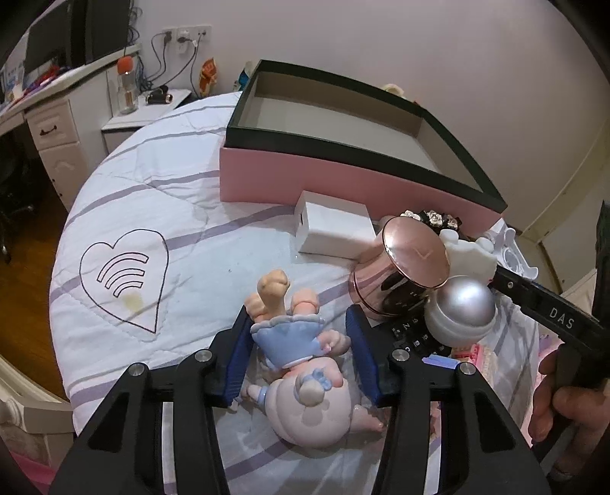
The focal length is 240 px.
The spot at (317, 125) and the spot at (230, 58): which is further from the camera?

The spot at (230, 58)

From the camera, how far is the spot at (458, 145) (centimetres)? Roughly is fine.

24 centimeters

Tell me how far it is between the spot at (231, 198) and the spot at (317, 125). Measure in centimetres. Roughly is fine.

17 centimeters

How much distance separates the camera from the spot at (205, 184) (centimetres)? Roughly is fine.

16 centimeters

